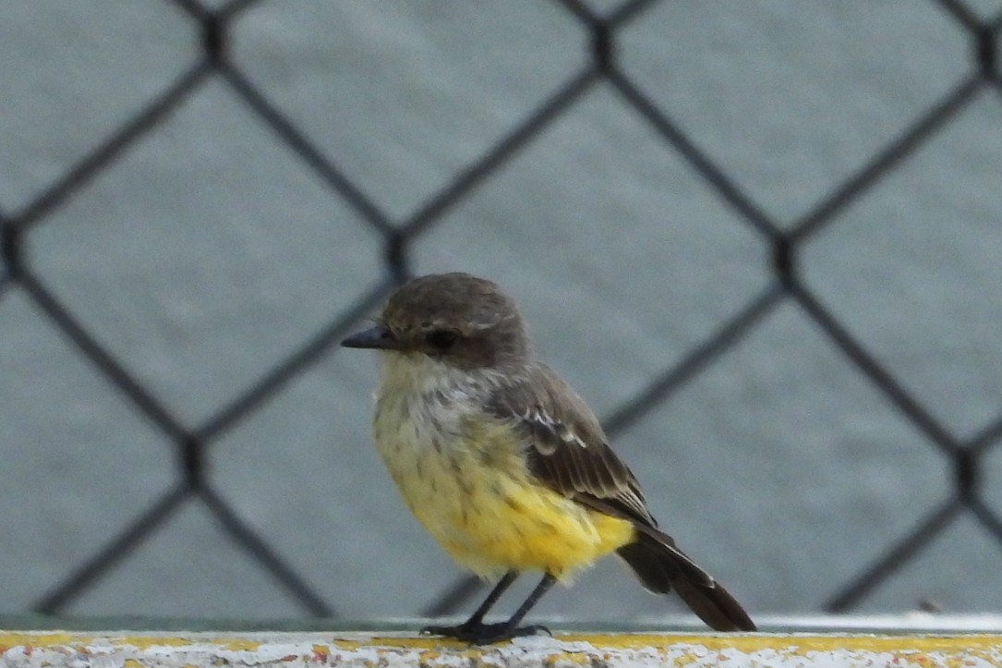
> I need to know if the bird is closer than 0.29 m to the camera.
No
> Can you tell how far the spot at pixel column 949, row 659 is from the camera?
Around 0.557 m
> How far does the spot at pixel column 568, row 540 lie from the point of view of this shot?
Around 0.683 m
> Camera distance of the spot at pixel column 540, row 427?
Around 0.696 m
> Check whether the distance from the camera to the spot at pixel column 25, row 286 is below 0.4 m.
No
